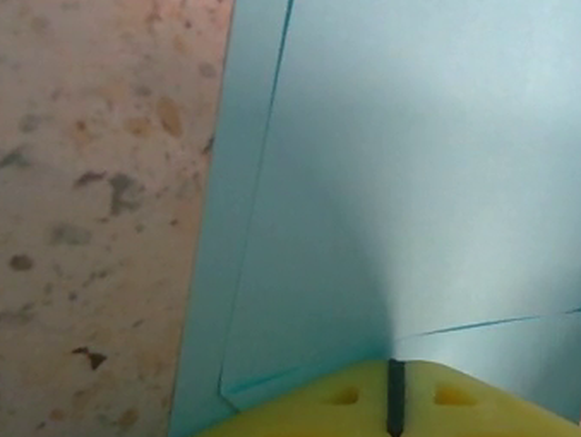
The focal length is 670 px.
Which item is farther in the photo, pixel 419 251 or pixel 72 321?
pixel 419 251

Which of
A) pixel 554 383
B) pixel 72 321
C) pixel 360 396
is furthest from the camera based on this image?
pixel 554 383

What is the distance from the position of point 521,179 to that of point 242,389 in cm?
5.7

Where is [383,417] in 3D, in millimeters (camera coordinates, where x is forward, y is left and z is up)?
(75, -10, -22)

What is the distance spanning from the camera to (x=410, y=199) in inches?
3.40

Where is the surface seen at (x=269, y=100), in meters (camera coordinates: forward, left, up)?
(0.065, 0.002, 0.011)

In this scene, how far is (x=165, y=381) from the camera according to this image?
0.070 meters

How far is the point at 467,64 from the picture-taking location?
84 millimetres

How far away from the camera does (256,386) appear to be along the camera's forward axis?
7.9 centimetres

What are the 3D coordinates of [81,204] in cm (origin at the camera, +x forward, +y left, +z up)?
(5.7, 1.7, 0.1)

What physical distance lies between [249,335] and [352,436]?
0.60 inches

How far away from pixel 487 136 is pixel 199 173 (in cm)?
4.8

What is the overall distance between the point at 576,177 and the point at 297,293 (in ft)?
0.228

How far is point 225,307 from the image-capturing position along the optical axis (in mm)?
72

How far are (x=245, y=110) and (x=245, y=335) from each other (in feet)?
0.083

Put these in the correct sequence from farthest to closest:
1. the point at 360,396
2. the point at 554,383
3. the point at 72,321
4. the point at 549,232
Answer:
the point at 554,383 > the point at 549,232 > the point at 360,396 > the point at 72,321

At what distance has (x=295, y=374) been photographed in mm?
83

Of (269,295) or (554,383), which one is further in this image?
(554,383)

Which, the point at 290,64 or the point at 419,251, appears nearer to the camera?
the point at 290,64

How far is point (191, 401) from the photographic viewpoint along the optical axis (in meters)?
0.073

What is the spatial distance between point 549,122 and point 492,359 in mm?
45

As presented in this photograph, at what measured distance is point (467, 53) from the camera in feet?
0.273

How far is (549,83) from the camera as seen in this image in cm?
10.0
